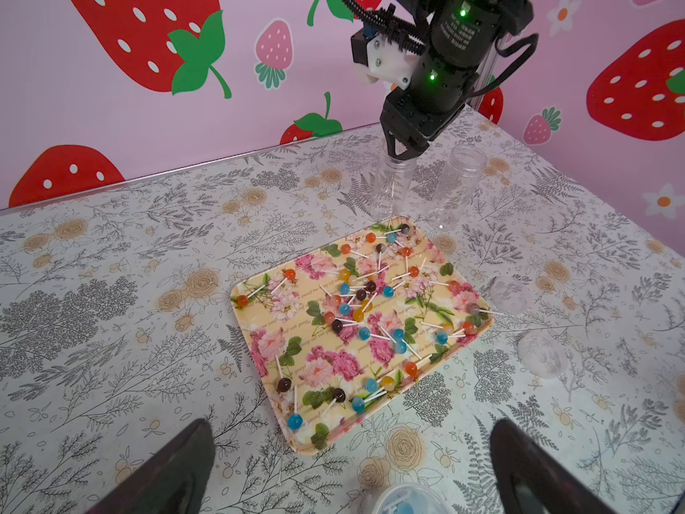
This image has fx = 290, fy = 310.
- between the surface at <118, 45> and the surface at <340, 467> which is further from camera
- the surface at <118, 45>
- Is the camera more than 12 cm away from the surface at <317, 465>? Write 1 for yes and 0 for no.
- 1
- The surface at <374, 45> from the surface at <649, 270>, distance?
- ~53.9 cm
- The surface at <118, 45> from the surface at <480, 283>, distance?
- ~57.5 cm
